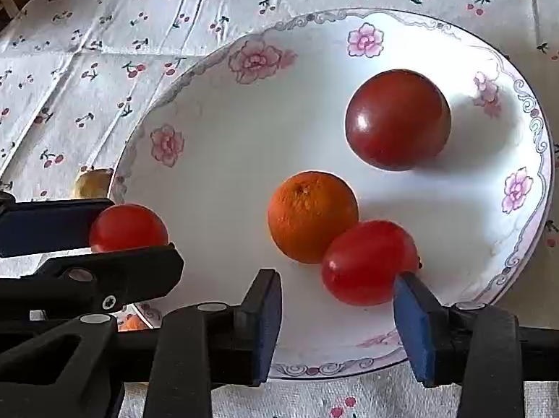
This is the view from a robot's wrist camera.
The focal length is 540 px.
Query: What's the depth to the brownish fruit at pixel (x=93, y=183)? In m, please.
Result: 0.241 metres.
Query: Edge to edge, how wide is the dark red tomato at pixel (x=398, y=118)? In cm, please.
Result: 4.3 centimetres.
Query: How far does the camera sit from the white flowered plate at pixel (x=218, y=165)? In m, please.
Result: 0.248 metres.
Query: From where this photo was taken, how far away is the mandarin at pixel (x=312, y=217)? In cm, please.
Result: 19.2 centimetres.
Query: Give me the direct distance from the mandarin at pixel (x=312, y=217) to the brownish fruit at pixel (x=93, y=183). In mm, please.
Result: 120 millimetres.
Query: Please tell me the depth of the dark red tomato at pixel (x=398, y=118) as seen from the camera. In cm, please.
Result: 20.6 centimetres.
